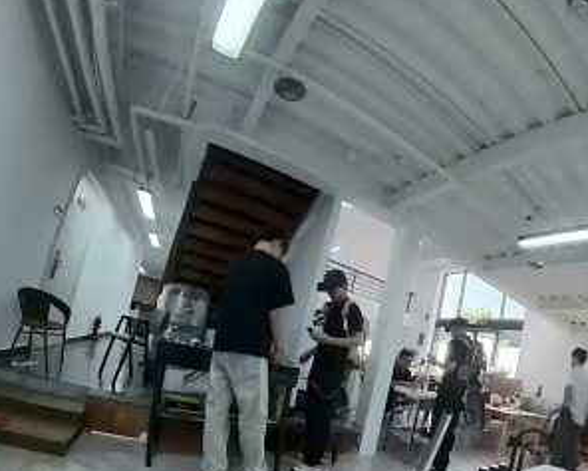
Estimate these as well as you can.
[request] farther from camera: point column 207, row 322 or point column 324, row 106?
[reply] Probably point column 207, row 322.
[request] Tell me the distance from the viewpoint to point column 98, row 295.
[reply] 16.4 feet, roughly.
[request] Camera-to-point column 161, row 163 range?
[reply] Close to 12.5 feet.
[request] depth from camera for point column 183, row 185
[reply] Maybe 13.7 feet.
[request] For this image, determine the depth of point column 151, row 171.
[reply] It's about 12.8 feet away.
